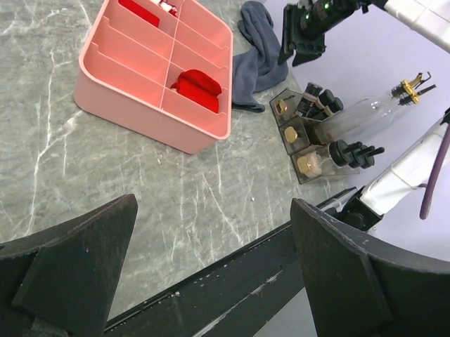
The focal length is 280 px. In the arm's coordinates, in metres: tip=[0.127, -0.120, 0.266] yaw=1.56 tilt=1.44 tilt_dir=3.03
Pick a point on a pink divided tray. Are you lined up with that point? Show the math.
Pink divided tray: at (131, 60)
Going straight down, the gripper lands at: (82, 267)
Gap right in the image ≈ -0.015 m, ignoring height (the point only appears right of the landing spot because of the viewpoint)
Gap up in the image ≈ 0.322 m
Image right, in the arm's axes = (cos(yaw), sin(yaw)) = (cos(1.56), sin(1.56)) = (0.011, 1.000)
Image up, in the arm's axes = (-sin(yaw), cos(yaw)) = (-1.000, 0.011)
Move = gap right × image right + gap up × image up = -0.015 × (0.011, 1.000) + 0.322 × (-1.000, 0.011) = (-0.322, -0.011) m
Target = tip + move = (0.127, -0.120) + (-0.322, -0.011) = (-0.195, -0.131) m
Distance to move = √((-0.322)² + (-0.011)²) = 0.322 m
Lined up (within 0.02 m)? 0.322 ≥ 0.02, so no
